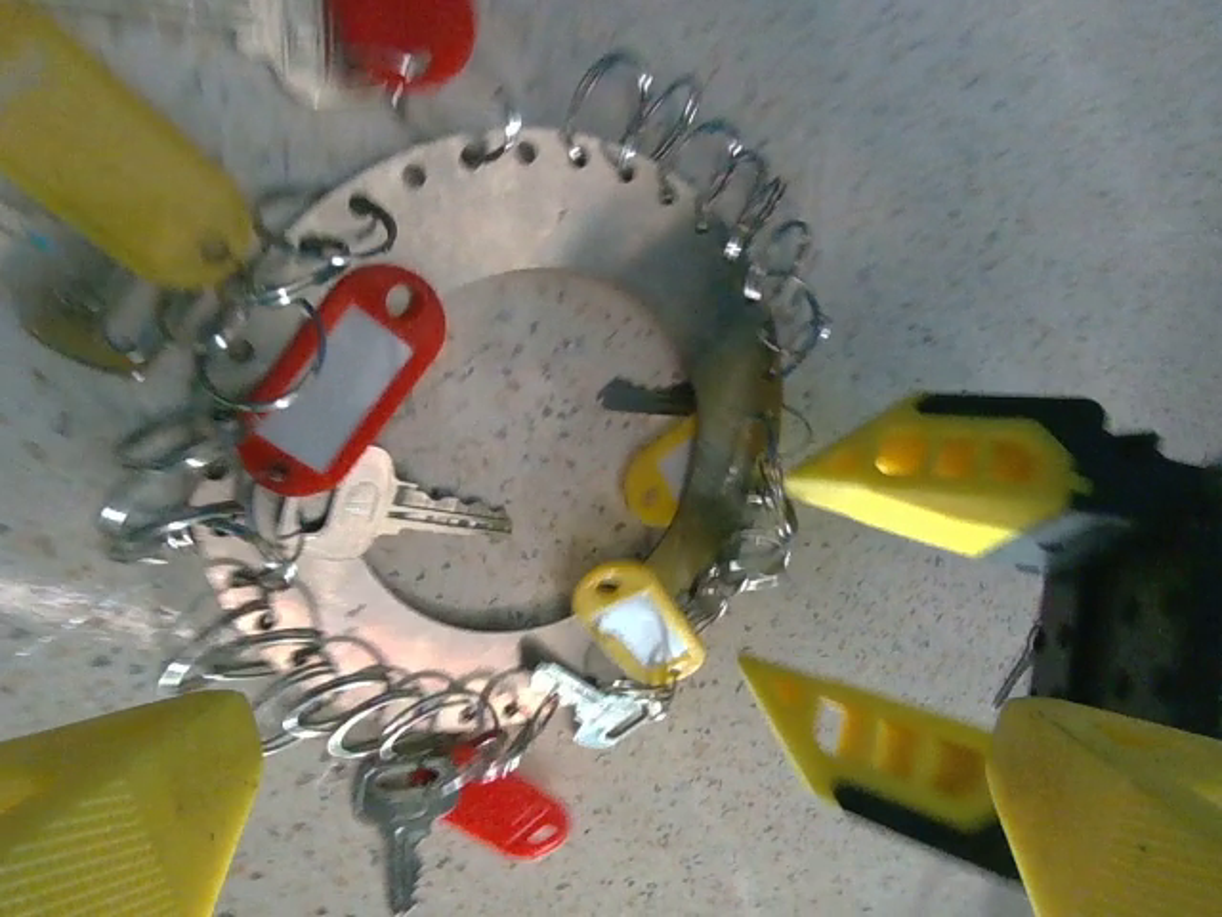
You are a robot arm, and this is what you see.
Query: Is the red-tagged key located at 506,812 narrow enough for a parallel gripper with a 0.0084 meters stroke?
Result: no
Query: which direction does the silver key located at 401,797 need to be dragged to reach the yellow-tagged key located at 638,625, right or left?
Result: right
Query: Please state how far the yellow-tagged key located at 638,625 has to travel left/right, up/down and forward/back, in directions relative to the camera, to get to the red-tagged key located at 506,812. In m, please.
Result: left: 0.035 meters; down: 0.052 meters; forward: 0.006 meters
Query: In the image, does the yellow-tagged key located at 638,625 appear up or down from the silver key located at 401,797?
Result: up
